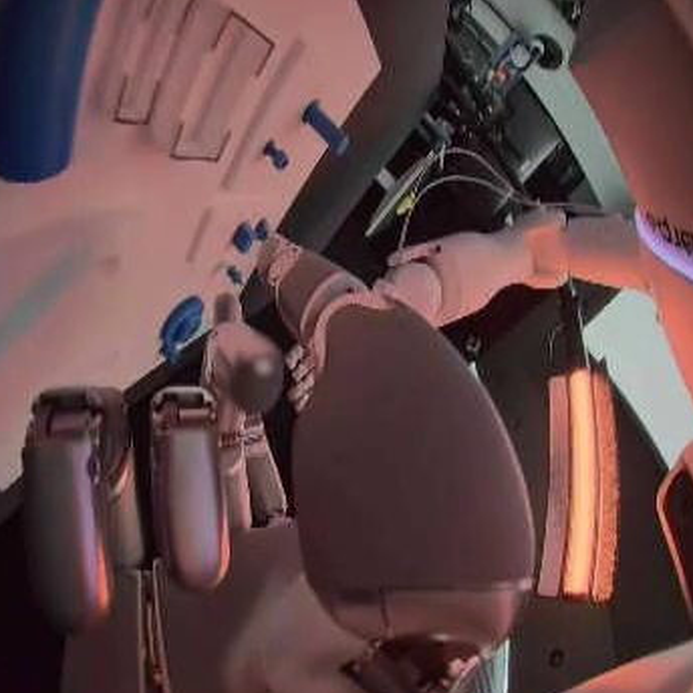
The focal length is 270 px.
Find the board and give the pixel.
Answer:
(39,287)

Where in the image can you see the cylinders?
(39, 53)

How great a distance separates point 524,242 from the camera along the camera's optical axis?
0.42 metres

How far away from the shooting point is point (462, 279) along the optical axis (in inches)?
15.46

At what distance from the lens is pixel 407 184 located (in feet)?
4.86

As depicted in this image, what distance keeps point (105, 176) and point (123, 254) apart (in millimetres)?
59

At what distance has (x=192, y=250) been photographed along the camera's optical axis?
214mm

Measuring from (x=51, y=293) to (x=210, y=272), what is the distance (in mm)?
188

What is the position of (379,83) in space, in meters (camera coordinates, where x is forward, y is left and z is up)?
(0.285, -0.054, 0.263)

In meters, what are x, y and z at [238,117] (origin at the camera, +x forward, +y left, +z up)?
(0.151, 0.067, 0.128)

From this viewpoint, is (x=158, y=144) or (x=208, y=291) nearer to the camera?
(x=158, y=144)

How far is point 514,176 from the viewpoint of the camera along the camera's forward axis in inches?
21.40

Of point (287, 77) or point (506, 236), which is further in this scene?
point (506, 236)

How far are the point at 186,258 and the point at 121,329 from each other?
0.08 m

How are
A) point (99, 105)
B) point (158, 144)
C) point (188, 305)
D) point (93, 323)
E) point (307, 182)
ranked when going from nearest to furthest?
1. point (99, 105)
2. point (158, 144)
3. point (93, 323)
4. point (188, 305)
5. point (307, 182)

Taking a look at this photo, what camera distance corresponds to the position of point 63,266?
9.3cm

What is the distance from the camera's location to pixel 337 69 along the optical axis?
0.20 meters

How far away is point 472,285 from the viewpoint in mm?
399

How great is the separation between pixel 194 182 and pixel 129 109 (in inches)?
3.43
